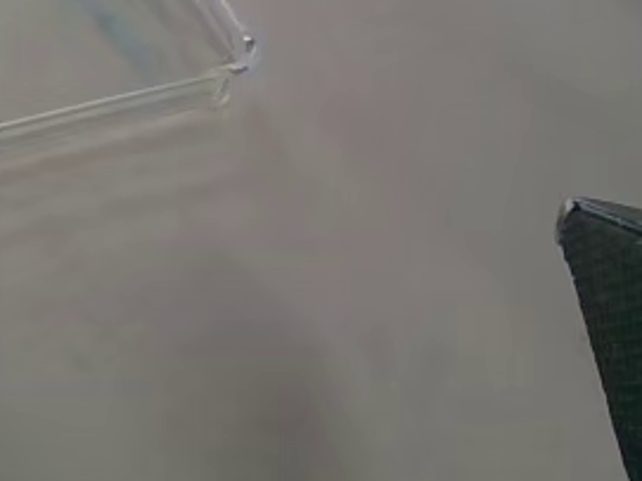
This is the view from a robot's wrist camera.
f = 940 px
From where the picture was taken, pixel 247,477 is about 13.2 cm away.
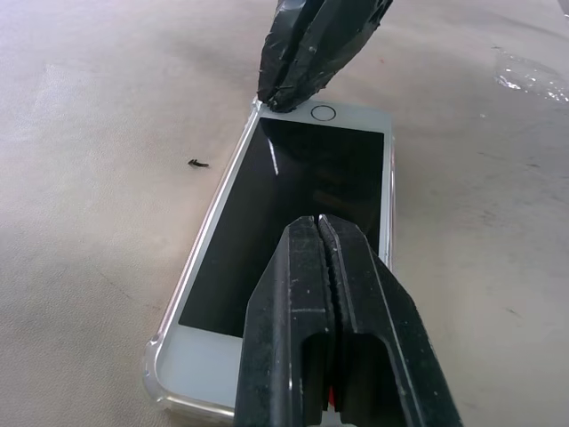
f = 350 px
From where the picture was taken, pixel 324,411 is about 6.2 cm away.
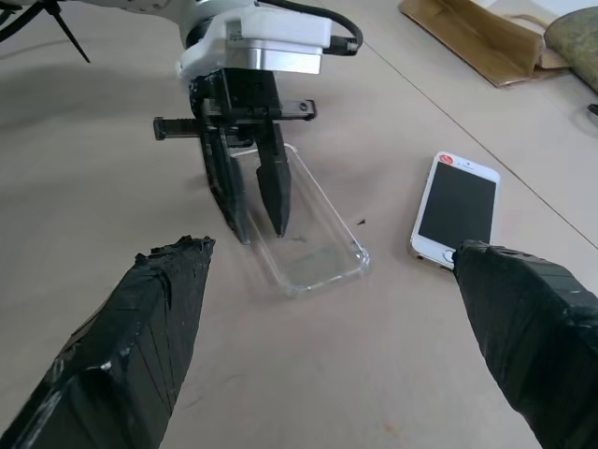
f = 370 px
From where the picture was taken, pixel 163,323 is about 6.9 cm away.
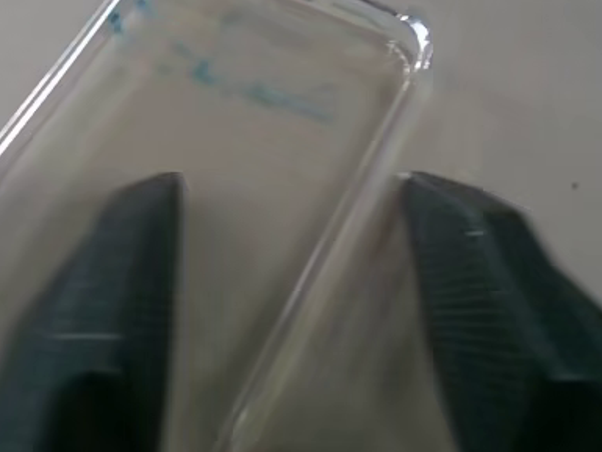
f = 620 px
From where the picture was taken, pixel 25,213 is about 10.1 cm away.
